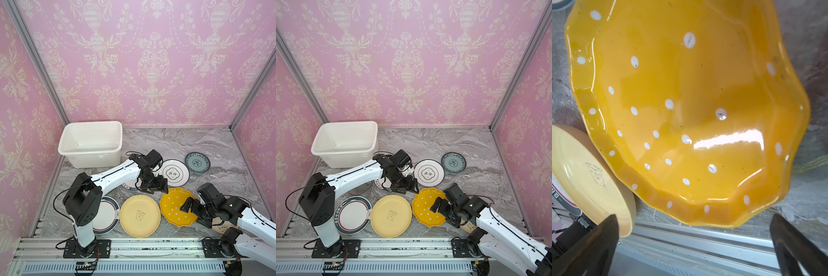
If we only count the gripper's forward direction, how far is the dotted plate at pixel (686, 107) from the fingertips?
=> Roughly 6 cm.
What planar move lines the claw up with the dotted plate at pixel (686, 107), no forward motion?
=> 0 cm to the left / 5 cm up.
